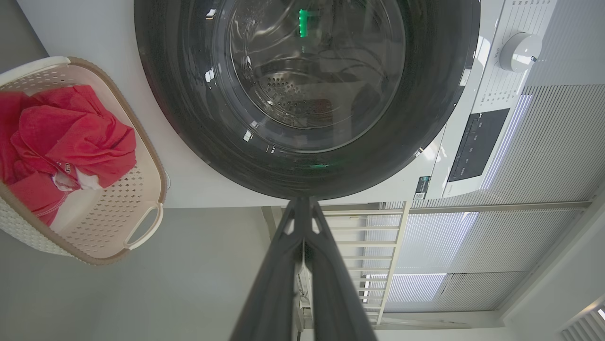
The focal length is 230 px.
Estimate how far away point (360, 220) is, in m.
1.76
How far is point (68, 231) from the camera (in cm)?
37.8
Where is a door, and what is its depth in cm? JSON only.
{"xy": [189, 118], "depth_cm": 37.9}
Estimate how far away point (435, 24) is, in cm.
29.1
